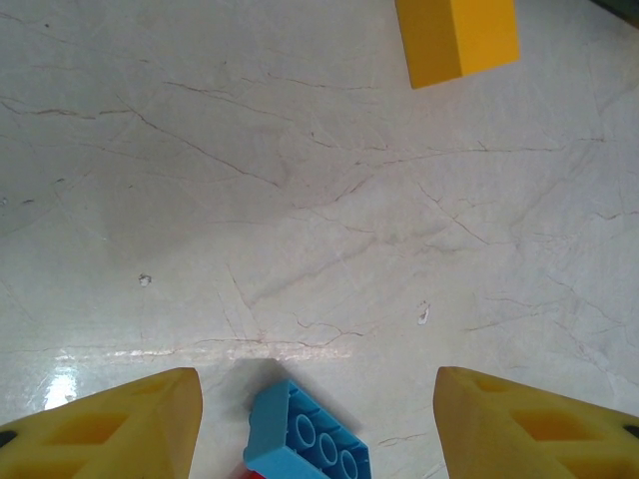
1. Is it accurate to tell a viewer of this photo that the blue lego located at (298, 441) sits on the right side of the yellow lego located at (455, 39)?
No.
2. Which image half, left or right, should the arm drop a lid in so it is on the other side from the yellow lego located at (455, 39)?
Left.
